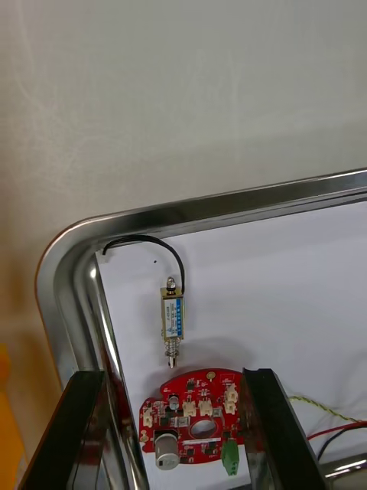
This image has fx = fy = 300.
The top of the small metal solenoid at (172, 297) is 16mm above the tabletop.
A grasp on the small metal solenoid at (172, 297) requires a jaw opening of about 12mm.
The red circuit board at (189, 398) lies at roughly 200mm from the camera.
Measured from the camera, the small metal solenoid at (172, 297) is 184mm away.
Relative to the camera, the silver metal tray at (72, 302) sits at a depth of 173mm.
